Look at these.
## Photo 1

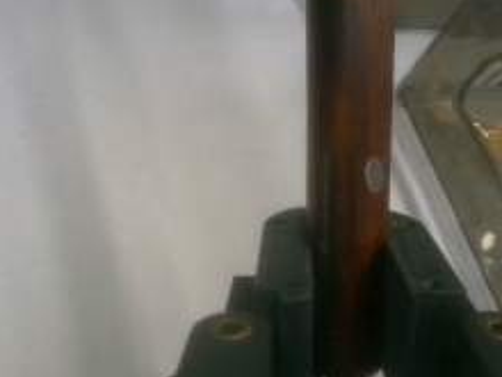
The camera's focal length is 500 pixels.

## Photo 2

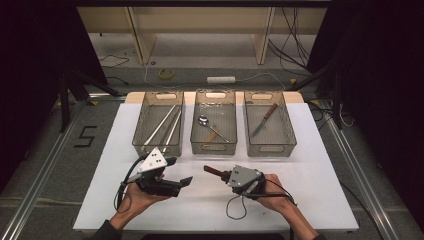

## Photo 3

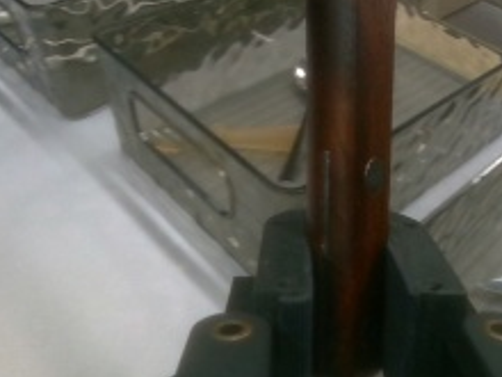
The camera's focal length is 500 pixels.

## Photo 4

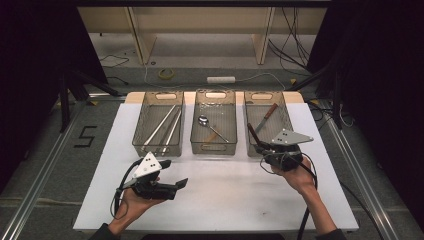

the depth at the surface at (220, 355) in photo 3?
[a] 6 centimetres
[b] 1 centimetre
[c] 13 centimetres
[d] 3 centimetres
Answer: a
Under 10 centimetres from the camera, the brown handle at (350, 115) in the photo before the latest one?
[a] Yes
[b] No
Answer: a
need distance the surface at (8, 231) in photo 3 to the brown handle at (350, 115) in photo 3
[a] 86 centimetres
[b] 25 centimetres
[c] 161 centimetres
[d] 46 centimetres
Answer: b
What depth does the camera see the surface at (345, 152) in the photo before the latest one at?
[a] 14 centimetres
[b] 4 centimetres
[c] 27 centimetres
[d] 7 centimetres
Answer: d
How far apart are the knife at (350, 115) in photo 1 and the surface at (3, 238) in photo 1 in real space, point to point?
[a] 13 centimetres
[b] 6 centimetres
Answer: a
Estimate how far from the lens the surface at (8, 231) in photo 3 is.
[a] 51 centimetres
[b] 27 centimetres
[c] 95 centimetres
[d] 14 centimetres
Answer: b
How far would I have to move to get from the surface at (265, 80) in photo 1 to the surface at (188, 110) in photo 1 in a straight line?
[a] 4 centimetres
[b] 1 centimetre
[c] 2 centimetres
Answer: a
